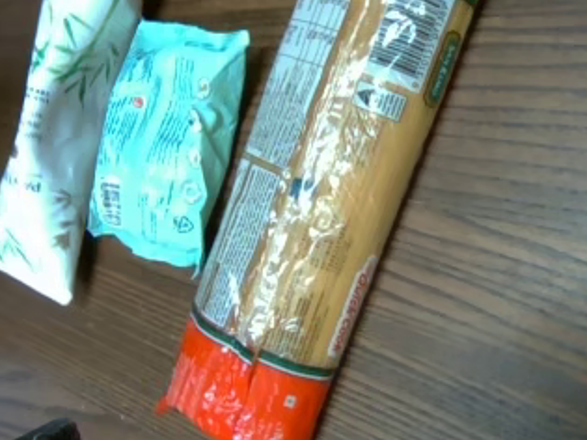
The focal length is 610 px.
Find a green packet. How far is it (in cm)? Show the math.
Pixel: (170, 123)
Edges: (144, 255), (190, 27)
Apparent size = √((190 - 144)² + (255 - 27)²) = 233 px
Actual size ≈ 12.7 cm
Distance = focal length · actual size / apparent size = 610 · 12.7 / 233 = 33.2 cm
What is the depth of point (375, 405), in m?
0.288
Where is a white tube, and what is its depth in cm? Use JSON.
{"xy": [27, 243], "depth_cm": 35.4}
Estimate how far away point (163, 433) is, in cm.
34.0
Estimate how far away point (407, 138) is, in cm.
26.7
